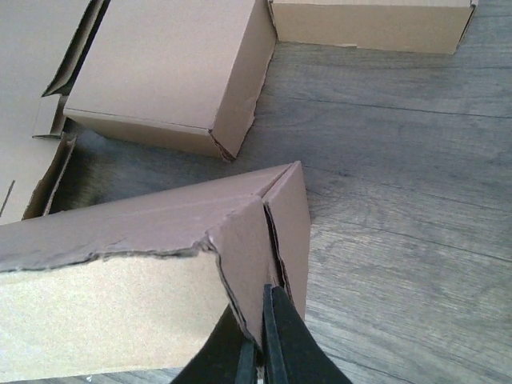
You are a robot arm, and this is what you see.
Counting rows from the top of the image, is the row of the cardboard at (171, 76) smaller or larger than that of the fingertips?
Smaller
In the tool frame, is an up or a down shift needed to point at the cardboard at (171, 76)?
up
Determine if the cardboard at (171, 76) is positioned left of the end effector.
Yes
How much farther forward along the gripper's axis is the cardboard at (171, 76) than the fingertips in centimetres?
25.0
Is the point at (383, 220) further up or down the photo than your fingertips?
Up
